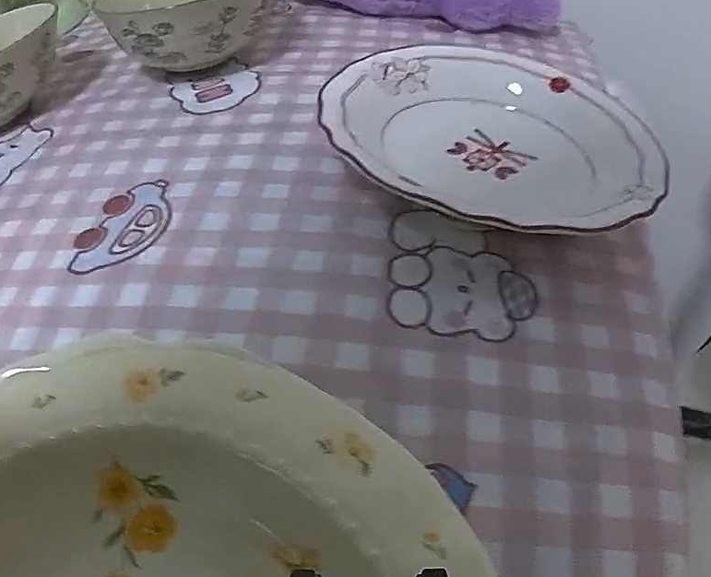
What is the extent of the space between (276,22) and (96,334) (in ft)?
1.076

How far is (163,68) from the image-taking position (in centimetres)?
35.2

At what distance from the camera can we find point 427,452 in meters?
0.183

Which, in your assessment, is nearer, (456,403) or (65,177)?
(456,403)

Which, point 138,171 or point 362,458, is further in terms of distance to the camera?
point 138,171

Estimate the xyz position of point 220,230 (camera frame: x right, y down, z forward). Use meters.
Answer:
(-0.061, -0.028, 0.257)

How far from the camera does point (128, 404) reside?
0.467ft

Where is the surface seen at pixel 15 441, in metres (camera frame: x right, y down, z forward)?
(-0.096, 0.037, 0.135)

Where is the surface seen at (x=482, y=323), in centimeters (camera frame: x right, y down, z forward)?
(5.0, 1.3, 22.2)

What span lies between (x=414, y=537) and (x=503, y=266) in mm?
149

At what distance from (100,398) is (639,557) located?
0.176 metres

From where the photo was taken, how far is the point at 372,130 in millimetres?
289

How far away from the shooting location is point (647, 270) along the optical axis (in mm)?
249

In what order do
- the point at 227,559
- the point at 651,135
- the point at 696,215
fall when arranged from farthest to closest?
the point at 696,215 → the point at 651,135 → the point at 227,559

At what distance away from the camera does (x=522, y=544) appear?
161 mm

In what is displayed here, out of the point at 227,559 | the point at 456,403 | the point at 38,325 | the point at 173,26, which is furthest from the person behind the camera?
the point at 173,26

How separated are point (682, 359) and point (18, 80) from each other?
697mm

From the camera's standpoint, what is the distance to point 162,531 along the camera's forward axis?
5.45 inches

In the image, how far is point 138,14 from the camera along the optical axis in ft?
0.981

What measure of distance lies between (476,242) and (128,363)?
162mm

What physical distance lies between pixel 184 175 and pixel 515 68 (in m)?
0.202

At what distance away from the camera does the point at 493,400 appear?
19.8 cm
